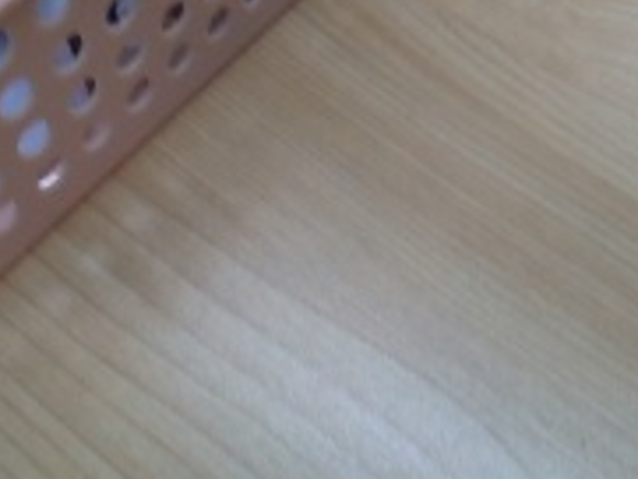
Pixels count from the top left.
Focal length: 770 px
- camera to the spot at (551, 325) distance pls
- 19.1 cm or so.
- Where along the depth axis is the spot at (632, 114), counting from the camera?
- I'd estimate 21.9 cm.
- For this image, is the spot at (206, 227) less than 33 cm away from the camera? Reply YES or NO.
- YES
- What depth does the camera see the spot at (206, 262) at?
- The depth is 19.5 cm.
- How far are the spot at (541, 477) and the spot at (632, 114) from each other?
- 10.6 cm
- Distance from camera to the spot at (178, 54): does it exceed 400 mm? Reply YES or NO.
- NO
